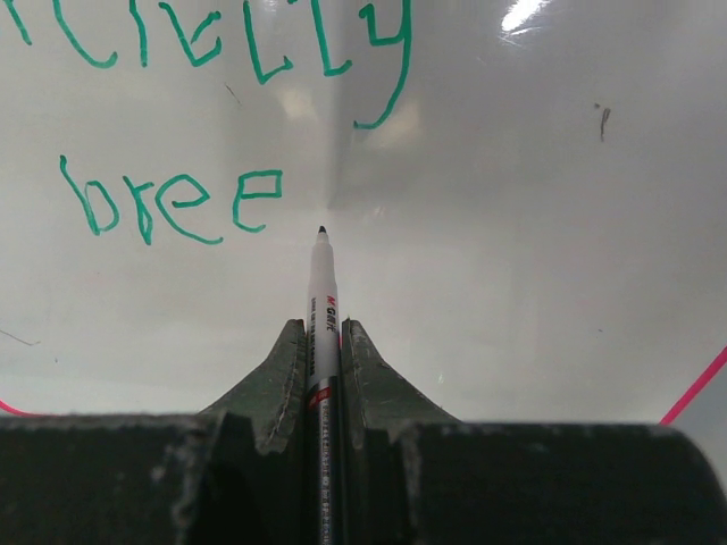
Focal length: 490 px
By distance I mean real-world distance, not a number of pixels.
### Find the distance between the spot at column 142, row 92 and the spot at column 11, row 370.
Roughly 21.2 centimeters

### Tell me which of the spot at column 656, row 393 and the spot at column 82, row 156 is more distant from the lens.
The spot at column 656, row 393

### depth of the spot at column 260, row 343
Roughly 25.5 centimeters

### whats closer to the camera the spot at column 93, row 249 or the spot at column 142, row 92
The spot at column 142, row 92

